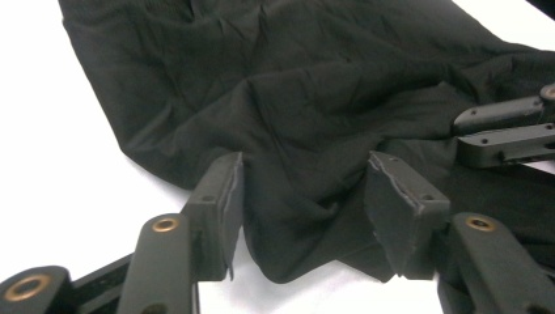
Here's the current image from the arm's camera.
Input: quick q: the cloth at (295,98) under 30 centimeters from the cam?
Output: Yes
Input: please estimate depth for the spot at (335,195)
Output: Around 12.6 centimeters
Input: Which is at a greater distance from the camera, the spot at (194,121) or the spot at (382,212)?
Output: The spot at (194,121)
